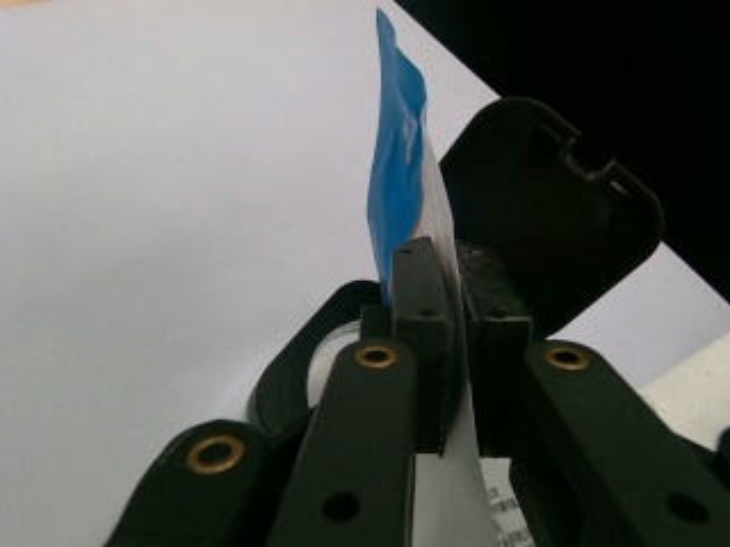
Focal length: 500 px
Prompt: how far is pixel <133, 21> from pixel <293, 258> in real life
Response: 204 mm or so.

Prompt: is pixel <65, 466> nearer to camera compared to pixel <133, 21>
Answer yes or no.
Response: yes

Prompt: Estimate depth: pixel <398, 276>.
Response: Its depth is about 96 mm.

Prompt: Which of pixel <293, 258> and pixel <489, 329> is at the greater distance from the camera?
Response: The farther one is pixel <293, 258>.

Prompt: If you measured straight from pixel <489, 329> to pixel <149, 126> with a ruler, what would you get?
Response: That's roughly 277 mm.

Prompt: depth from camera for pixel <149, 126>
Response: I'd say 295 mm.

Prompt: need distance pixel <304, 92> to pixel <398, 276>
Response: Close to 302 mm.

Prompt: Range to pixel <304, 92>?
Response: Around 363 mm.

